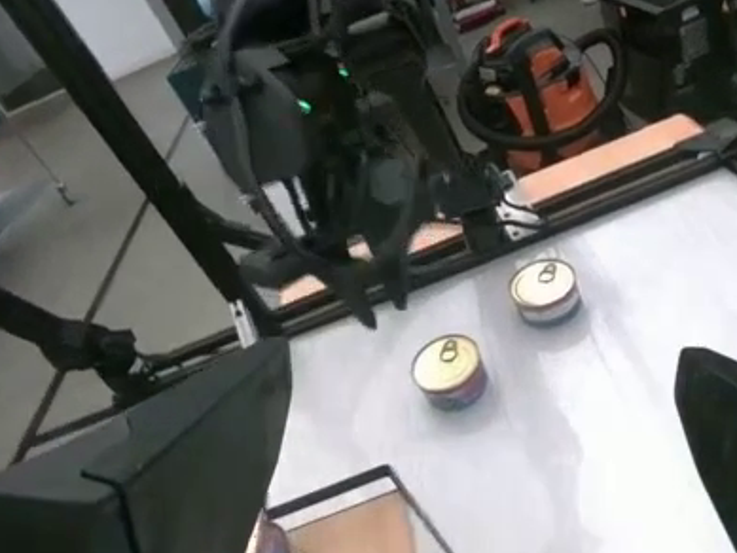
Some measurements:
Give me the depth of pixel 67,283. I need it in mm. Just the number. 3732
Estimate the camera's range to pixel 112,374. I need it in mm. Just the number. 1001
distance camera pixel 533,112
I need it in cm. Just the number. 226.0
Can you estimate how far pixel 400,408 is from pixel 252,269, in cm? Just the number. 39.3
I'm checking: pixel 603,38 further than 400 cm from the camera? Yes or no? no
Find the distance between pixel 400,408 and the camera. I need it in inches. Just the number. 30.2
